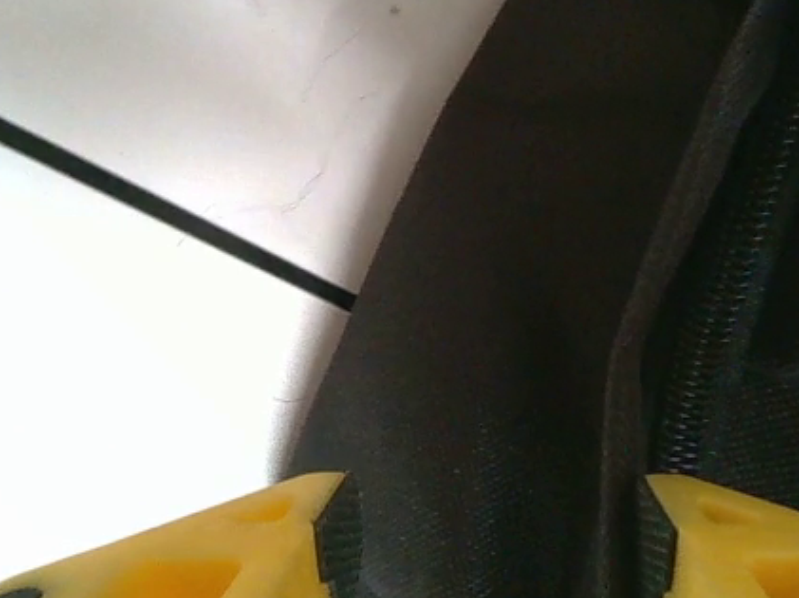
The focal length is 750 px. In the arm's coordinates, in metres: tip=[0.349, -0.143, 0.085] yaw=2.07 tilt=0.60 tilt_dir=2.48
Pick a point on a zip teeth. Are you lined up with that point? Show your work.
Zip teeth: pixel (718, 325)
Spot straight below the gripper: (298, 329)
Gap right in the image ≈ 0.026 m
Gap up in the image ≈ 0.022 m
Image right, in the arm's axes = (cos(yaw), sin(yaw)) = (cos(2.07), sin(2.07)) = (-0.479, 0.878)
Image up, in the arm's axes = (-sin(yaw), cos(yaw)) = (-0.878, -0.479)
Move = gap right × image right + gap up × image up = 0.026 × (-0.479, 0.878) + 0.022 × (-0.878, -0.479) = (-0.032, 0.012) m
Target = tip + move = (0.349, -0.143) + (-0.032, 0.012) = (0.317, -0.131) m
Distance to move = √((-0.032)² + 0.012²) = 0.034 m
Lined up (within 0.02 m)? 0.034 ≥ 0.02, so no
